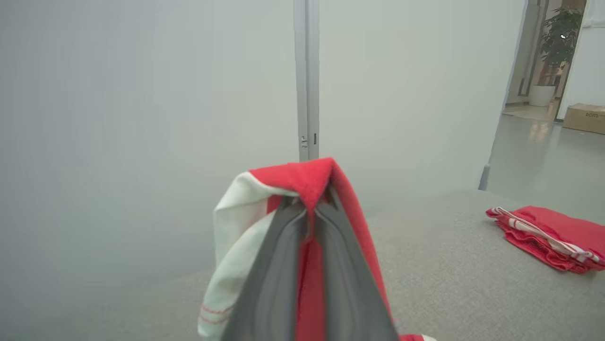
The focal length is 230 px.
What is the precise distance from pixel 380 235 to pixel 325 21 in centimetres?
56.9

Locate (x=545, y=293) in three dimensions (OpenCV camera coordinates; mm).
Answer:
(356, 190, 311)

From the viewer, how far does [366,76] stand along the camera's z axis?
0.731 metres

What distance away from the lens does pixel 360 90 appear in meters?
0.738

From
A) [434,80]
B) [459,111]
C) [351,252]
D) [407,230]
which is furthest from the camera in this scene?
[459,111]

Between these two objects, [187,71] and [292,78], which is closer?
[187,71]

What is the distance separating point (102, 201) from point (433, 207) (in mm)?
791

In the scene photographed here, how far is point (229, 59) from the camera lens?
1.825 feet

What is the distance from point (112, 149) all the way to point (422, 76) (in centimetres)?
96.5

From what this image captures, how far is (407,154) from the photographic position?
0.908m

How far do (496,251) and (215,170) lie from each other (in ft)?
2.089

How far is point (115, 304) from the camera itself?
31.7cm

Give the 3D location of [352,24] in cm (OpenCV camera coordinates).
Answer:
(15.0, -40.4, 66.2)

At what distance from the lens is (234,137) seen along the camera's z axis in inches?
24.22

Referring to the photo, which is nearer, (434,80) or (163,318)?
(163,318)

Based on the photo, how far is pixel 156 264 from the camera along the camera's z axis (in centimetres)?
63.0

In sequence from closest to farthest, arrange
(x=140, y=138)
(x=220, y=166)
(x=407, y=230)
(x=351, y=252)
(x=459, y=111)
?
(x=351, y=252)
(x=407, y=230)
(x=140, y=138)
(x=220, y=166)
(x=459, y=111)

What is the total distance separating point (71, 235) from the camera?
524 millimetres

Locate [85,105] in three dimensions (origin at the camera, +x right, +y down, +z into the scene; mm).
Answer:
(-455, -122, 468)

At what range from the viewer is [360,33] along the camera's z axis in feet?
2.233

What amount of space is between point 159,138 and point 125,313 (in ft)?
1.221

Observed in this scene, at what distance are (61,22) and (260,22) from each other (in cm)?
39.4

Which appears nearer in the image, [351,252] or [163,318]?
[351,252]
